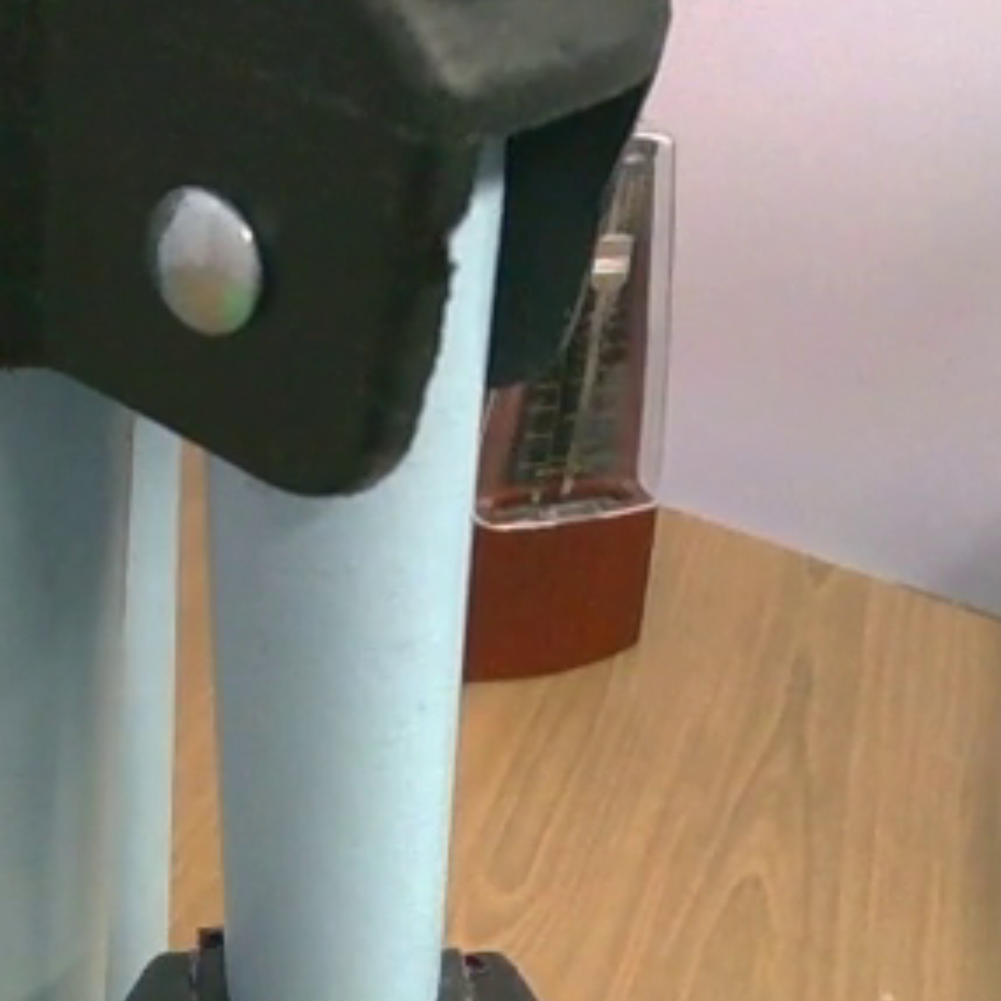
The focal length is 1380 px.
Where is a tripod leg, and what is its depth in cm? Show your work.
Pixel: (341, 596)
Edges: (221, 757), (451, 773)
Apparent size = sqrt((451 - 221)^2 + (773 - 757)^2) = 231 px
Real size: about 1.3 cm
Depth = focal length * real size / apparent size = 1380 * 1.3 / 231 = 7.8 cm
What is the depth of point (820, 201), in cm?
60.6
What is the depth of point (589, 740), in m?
0.501
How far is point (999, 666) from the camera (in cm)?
57.6
